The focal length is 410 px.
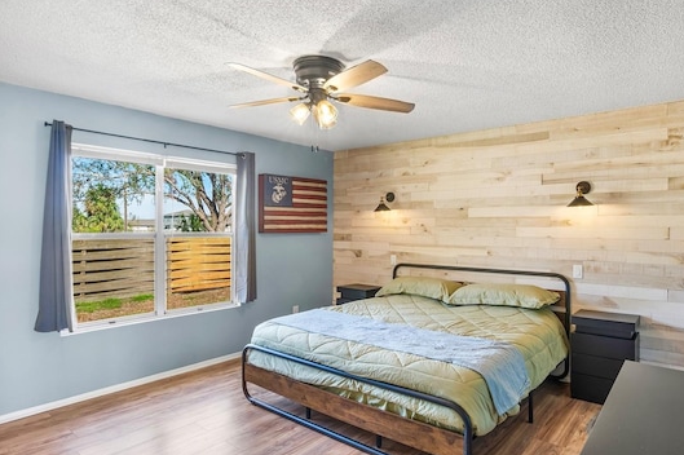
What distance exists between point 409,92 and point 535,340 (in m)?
2.16

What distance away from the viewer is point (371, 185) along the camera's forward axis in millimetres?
5499

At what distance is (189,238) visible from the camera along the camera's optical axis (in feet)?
14.7

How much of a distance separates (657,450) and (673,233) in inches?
119

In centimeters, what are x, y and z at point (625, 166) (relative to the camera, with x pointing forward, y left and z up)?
(353, -252, 55)

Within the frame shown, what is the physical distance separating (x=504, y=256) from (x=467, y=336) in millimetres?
1494

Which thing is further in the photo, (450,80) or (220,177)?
(220,177)

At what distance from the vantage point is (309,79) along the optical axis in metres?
2.65

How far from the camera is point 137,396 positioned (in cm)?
373

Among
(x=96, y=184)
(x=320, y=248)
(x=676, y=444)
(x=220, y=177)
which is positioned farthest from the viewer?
(x=320, y=248)

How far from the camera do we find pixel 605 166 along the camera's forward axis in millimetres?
3633

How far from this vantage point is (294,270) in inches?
212

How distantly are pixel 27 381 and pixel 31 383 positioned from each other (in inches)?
1.2

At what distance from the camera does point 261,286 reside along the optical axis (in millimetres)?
4996

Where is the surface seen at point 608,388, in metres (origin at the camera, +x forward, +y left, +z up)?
(3.22, -2.18, -1.32)

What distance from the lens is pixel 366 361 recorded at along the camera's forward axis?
2.70m

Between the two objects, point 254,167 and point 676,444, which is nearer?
point 676,444

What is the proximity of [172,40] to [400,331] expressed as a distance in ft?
8.27

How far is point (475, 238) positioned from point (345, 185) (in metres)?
2.06

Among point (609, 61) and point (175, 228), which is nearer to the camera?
point (609, 61)

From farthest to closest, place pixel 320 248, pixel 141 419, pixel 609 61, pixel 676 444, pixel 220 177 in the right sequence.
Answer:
pixel 320 248, pixel 220 177, pixel 141 419, pixel 609 61, pixel 676 444

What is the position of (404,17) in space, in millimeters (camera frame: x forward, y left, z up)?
(2126, -322, 1075)

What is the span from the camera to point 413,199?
16.6 feet
